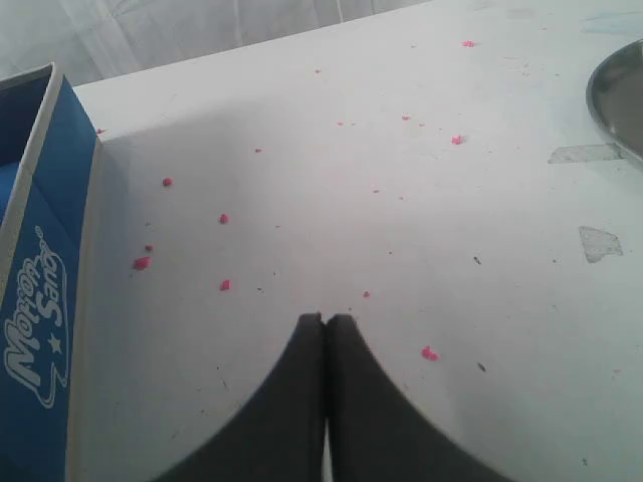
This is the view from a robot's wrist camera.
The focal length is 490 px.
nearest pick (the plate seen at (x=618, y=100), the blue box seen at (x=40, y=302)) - The blue box
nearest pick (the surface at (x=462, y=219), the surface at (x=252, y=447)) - The surface at (x=252, y=447)
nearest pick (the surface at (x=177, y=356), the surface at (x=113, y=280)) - The surface at (x=177, y=356)
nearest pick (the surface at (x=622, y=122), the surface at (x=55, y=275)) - The surface at (x=55, y=275)
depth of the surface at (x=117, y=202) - 43.7 centimeters
